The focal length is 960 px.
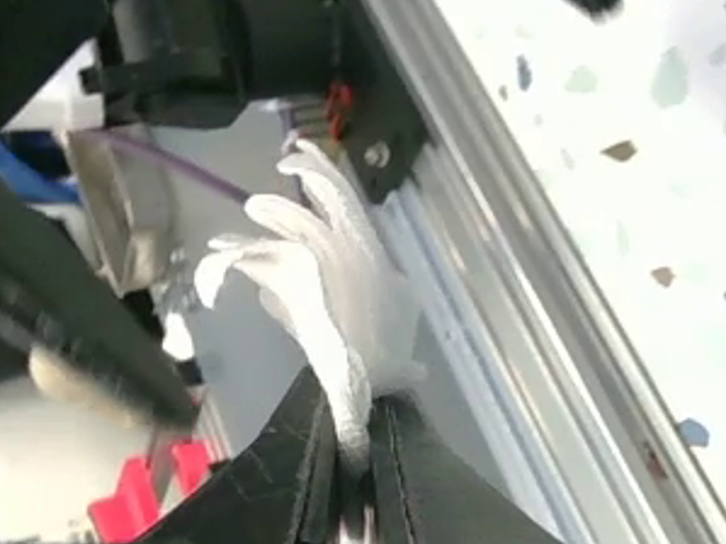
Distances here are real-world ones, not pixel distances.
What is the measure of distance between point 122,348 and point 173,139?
2.449ft

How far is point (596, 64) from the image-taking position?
375 millimetres

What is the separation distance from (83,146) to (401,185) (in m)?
0.610

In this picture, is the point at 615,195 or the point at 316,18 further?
the point at 316,18

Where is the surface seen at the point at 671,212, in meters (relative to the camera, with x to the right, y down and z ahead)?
(0.114, -0.022, 0.353)

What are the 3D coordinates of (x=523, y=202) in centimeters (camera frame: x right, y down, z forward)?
(7.3, -3.1, 43.4)

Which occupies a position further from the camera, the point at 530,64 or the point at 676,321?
the point at 530,64

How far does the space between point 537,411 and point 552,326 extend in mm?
47

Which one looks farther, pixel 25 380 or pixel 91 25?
pixel 25 380

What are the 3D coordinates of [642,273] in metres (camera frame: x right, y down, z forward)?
(0.110, 0.000, 0.375)

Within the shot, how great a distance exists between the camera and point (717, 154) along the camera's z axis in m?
0.329

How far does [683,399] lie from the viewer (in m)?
0.367

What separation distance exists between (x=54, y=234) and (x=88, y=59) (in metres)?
0.320

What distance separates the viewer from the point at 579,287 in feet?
1.350

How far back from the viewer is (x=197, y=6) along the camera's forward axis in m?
0.476

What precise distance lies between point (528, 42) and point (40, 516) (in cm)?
235.0

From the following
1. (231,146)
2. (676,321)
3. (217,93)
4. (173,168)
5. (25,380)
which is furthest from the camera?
(25,380)

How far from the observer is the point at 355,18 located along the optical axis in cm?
51.8

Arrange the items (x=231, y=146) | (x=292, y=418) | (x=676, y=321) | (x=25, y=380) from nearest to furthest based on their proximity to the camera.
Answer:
1. (x=292, y=418)
2. (x=676, y=321)
3. (x=231, y=146)
4. (x=25, y=380)

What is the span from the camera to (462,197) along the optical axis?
47.4 cm

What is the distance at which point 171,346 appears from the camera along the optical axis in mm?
1014

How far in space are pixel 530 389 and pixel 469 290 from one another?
2.41 inches

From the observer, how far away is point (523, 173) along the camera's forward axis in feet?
1.411
